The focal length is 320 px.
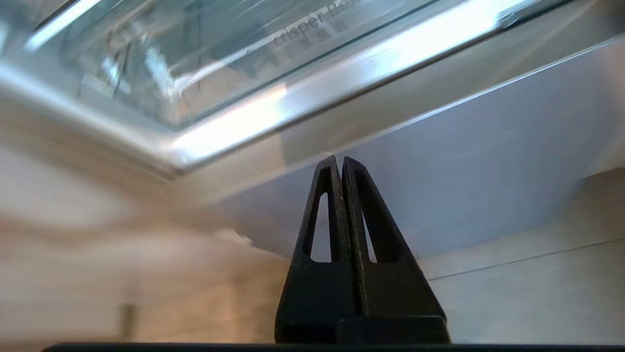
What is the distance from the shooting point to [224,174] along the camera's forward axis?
0.414 m

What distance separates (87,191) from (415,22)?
52.6 centimetres

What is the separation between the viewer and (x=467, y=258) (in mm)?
960

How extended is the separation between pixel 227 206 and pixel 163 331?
1.200m

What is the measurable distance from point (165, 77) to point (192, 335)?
1202mm

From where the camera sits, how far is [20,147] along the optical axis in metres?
0.391

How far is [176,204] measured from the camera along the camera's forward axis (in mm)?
429

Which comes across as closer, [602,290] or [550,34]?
[550,34]

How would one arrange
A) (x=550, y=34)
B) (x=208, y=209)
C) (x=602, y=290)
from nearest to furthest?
(x=550, y=34)
(x=208, y=209)
(x=602, y=290)

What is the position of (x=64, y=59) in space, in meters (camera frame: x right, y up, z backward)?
(-0.244, 0.116, -0.311)

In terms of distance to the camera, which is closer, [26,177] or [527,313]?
[26,177]

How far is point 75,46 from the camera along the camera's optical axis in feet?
1.022

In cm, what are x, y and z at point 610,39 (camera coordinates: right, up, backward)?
(27.0, 12.4, -28.1)

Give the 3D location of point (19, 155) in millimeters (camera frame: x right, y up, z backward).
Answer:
(-374, 28, -403)

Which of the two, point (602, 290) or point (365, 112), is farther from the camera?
point (602, 290)

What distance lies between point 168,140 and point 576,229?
106.4 cm

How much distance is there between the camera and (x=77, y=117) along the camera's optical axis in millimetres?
343

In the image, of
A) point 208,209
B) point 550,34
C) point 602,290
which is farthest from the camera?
point 602,290

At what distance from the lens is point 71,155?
0.420 m

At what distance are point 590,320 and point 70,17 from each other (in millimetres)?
1178

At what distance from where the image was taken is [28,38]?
28.4 cm

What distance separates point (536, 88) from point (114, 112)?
46.3cm

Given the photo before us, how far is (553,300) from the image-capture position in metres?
0.839
